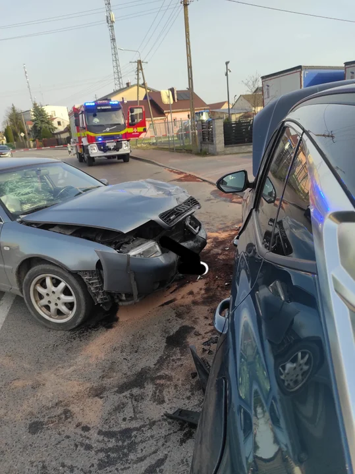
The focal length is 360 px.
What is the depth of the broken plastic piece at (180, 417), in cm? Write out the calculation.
Endpoints: (164, 413), (198, 421)
True size ≈ 22.1 cm
Size in pixels = sqrt((198 - 164)^2 + (421 - 413)^2) = 35 px
Distance from the camera = focal length * true size / size in pixels = 360 * 22.1 / 35 = 227.3 cm
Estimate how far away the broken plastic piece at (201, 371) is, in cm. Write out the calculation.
Endpoints: (190, 346), (204, 393)
True size ≈ 31.8 cm
Size in pixels = sqrt((204 - 190)^2 + (393 - 346)^2) = 49 px
Distance from the camera = focal length * true size / size in pixels = 360 * 31.8 / 49 = 233.6 cm
